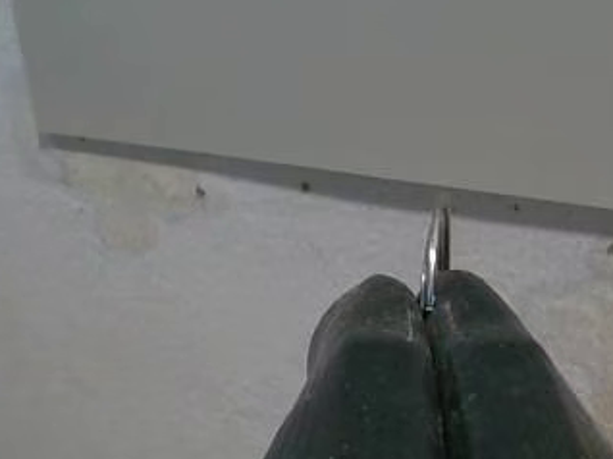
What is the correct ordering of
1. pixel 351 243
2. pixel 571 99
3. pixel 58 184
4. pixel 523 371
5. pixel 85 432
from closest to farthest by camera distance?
pixel 523 371 < pixel 571 99 < pixel 351 243 < pixel 58 184 < pixel 85 432

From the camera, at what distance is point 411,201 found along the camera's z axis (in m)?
0.23

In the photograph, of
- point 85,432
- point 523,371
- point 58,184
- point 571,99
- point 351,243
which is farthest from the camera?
point 85,432

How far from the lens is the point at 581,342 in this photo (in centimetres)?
22.5

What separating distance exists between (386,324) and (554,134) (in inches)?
5.59

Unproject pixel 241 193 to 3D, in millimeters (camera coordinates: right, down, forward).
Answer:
(-22, -12, 270)

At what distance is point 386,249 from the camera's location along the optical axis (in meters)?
0.25

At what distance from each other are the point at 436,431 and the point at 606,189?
0.15 metres

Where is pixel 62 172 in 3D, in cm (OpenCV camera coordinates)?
(-9.7, -2.2, 31.7)

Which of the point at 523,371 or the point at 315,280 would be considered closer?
the point at 523,371

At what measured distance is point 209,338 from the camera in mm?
310

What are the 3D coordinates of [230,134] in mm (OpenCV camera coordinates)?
(-25, -31, 261)

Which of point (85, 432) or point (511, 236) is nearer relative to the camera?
point (511, 236)

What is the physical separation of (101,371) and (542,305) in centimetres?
21.5

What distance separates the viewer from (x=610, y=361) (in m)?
0.22

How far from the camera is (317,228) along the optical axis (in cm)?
25.8

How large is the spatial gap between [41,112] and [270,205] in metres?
0.11

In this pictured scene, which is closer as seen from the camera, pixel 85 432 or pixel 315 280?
pixel 315 280

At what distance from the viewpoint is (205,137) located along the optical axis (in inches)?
10.55

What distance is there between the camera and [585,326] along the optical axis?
0.728ft

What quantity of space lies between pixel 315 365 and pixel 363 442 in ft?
0.05

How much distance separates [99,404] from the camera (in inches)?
14.64
